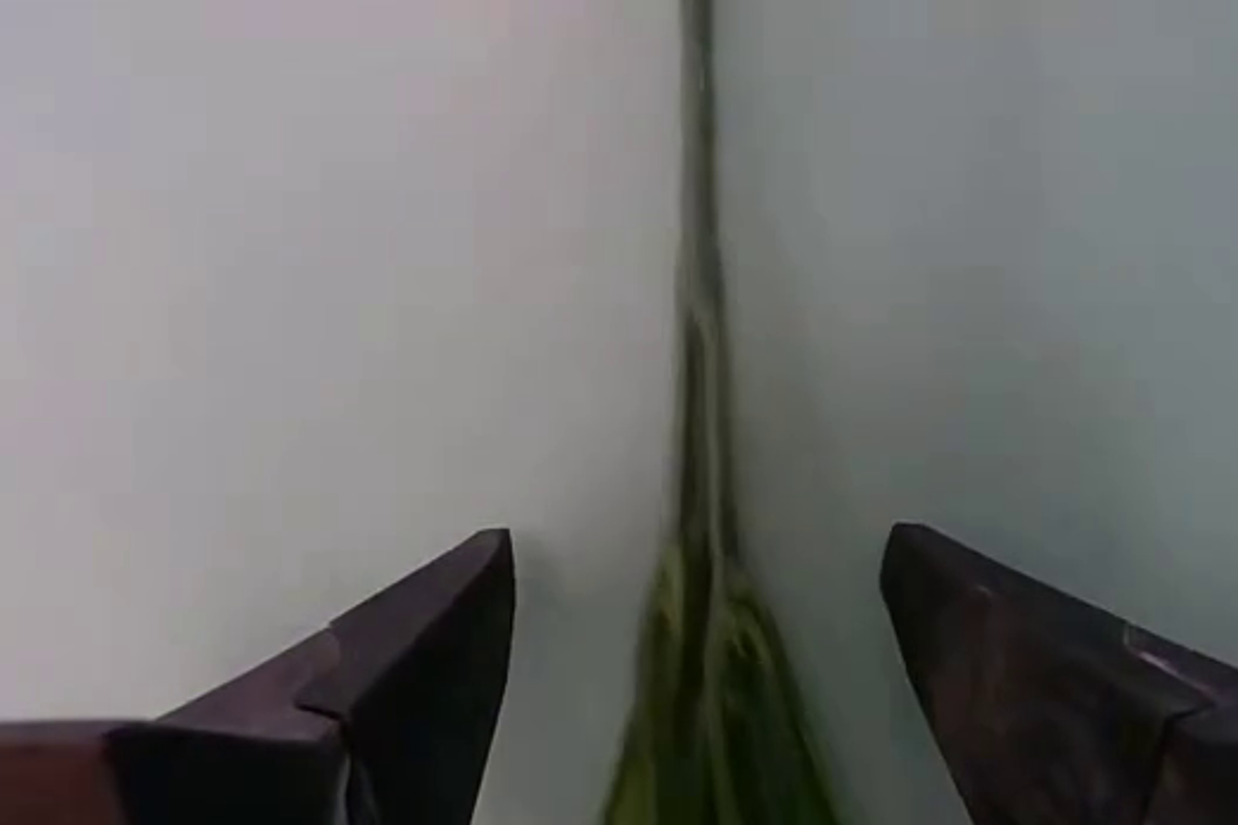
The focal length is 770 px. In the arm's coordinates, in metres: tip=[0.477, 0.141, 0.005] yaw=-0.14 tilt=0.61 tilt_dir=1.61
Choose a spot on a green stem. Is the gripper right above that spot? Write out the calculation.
Green stem: at (696, 477)
Spot straight below the gripper: (702, 568)
Gap right in the picture ≈ -0.001 m
Gap up in the picture ≈ 0.012 m
Picture right, in the arm's axes = (cos(yaw), sin(yaw)) = (cos(-0.14), sin(-0.14)) = (0.990, -0.140)
Picture up, in the arm's axes = (-sin(yaw), cos(yaw)) = (0.140, 0.990)
Move = gap right × picture right + gap up × picture up = -0.001 × (0.990, -0.140) + 0.012 × (0.140, 0.990) = (0.001, 0.012) m
New position = tip + move = (0.477, 0.141) + (0.001, 0.012) = (0.478, 0.153) m
Distance to move = √(0.001² + 0.012²) = 0.012 m
Lined up (within 0.02 m)? 0.012 < 0.02, so yes
